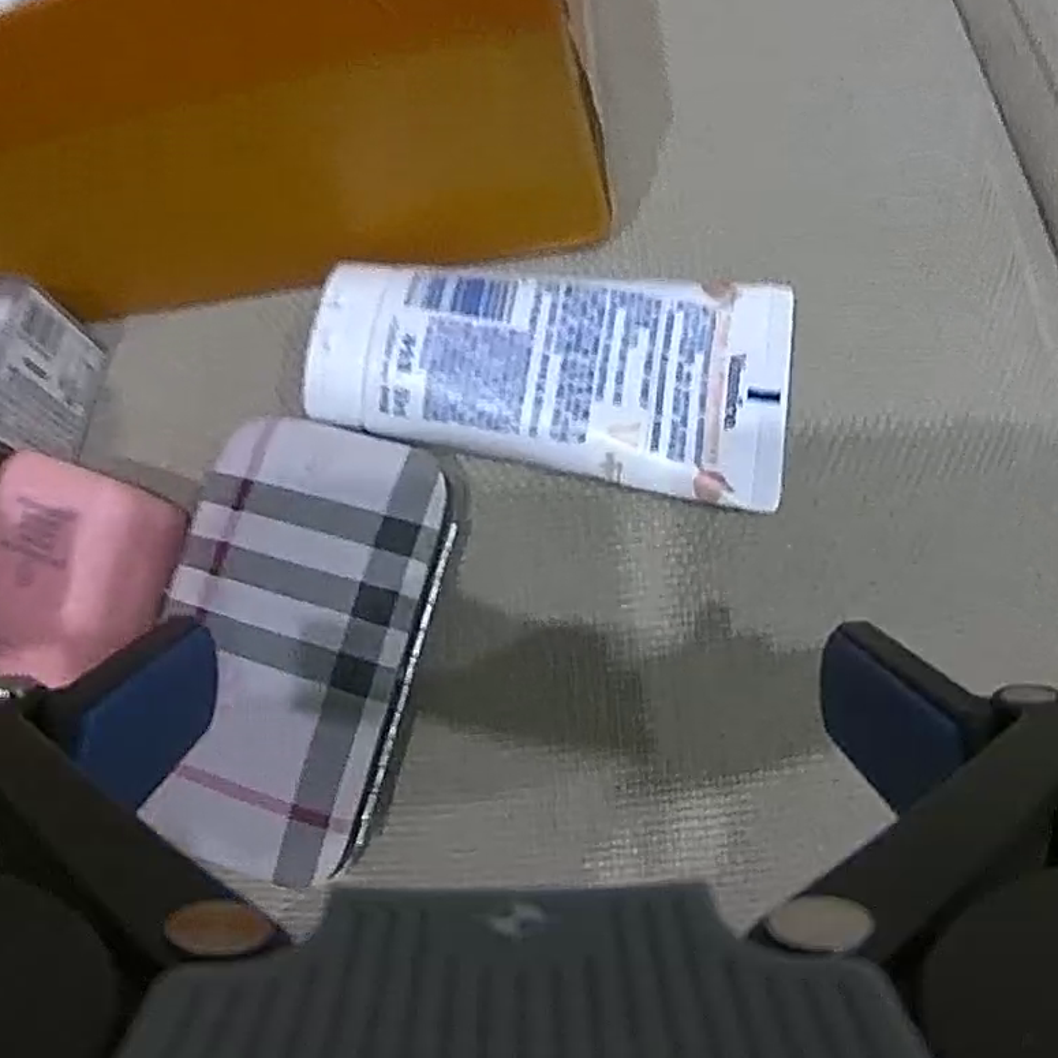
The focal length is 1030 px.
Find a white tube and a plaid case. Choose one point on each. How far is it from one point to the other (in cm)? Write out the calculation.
White tube: at (554, 378), depth ≈ 23.0 cm
Plaid case: at (322, 590), depth ≈ 21.5 cm
Difference across the image ≈ 6.7 cm
Depth difference = 23.0 - 21.5 = 1.5 cm
Distance = sqrt(difference across the image^2 + depth difference^2) = sqrt(6.7^2 + 1.5^2) = 6.9 cm
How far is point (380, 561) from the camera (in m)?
0.219
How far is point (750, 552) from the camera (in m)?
0.235
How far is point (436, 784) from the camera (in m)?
0.222
